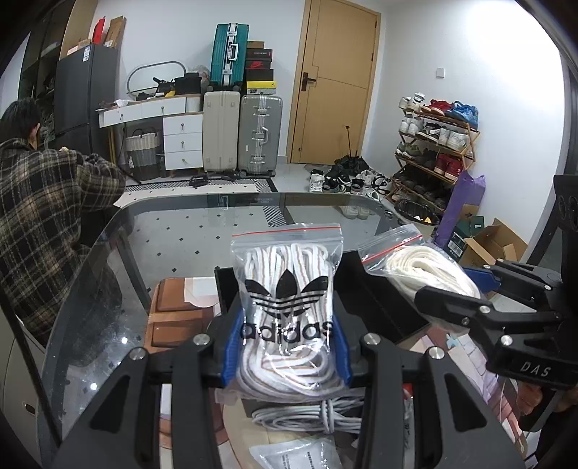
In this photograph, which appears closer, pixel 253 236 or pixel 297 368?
pixel 297 368

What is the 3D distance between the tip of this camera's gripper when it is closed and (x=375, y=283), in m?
0.133

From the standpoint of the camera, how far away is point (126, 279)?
254 mm

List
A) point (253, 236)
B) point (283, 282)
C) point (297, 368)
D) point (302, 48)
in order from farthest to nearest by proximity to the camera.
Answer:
1. point (302, 48)
2. point (253, 236)
3. point (283, 282)
4. point (297, 368)

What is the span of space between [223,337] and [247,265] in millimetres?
52

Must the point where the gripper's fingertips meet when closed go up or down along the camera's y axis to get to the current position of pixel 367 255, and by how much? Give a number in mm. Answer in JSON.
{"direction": "up", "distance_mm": 22}

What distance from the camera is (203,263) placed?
1.013 ft

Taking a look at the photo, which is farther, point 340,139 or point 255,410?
point 340,139

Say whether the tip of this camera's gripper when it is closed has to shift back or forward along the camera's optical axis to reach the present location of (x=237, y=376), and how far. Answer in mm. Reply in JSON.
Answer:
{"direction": "back", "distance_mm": 54}

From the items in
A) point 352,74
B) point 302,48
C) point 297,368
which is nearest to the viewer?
point 297,368

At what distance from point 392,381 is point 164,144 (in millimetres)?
1989

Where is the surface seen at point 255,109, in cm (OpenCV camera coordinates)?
(-25.2, -102.8, 153.3)

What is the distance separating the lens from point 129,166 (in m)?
1.636

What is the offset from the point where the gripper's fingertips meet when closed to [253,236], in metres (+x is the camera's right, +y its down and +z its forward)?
(-0.023, -0.036, 0.019)

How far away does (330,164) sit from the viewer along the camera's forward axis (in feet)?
8.157

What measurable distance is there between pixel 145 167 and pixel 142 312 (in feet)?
6.325

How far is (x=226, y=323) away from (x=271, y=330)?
2.0 cm

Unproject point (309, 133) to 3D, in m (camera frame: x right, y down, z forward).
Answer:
(0.232, -1.156, 2.216)

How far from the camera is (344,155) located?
2452mm

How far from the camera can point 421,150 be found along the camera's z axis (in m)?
1.491

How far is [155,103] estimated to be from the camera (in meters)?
1.280

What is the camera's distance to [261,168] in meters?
1.840

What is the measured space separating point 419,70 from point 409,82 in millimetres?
192

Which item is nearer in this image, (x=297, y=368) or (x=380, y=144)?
(x=297, y=368)

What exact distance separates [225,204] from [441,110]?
158.5 cm

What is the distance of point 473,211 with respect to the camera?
1.089 meters

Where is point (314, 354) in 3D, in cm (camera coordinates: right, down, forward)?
(1.2, 4.9, 8.5)
